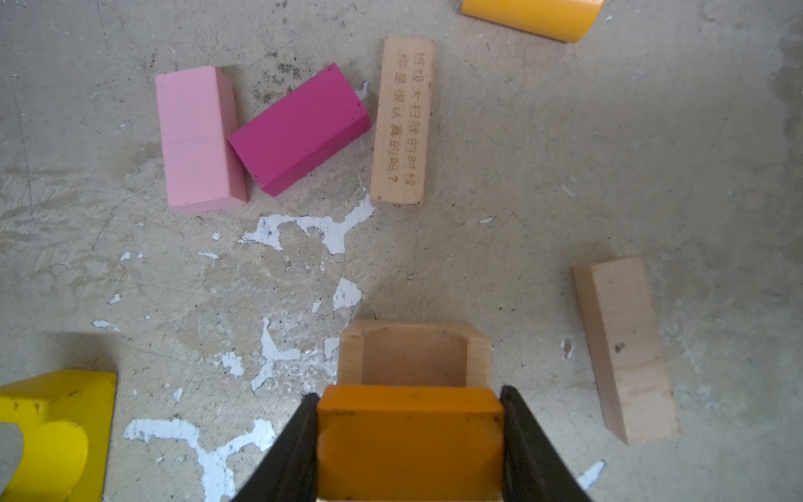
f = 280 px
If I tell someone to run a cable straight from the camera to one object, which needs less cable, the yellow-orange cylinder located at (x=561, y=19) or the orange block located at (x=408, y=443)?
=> the orange block
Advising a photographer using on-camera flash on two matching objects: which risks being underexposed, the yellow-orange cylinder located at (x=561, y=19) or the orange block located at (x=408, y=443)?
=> the yellow-orange cylinder
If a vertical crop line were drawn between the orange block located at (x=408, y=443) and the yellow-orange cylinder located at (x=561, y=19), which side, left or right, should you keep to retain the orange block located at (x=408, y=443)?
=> left
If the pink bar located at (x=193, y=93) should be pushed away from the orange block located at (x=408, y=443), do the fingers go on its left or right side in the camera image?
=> right
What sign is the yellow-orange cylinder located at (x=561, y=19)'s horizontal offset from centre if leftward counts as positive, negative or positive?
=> negative
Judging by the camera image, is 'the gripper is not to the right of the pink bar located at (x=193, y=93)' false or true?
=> false
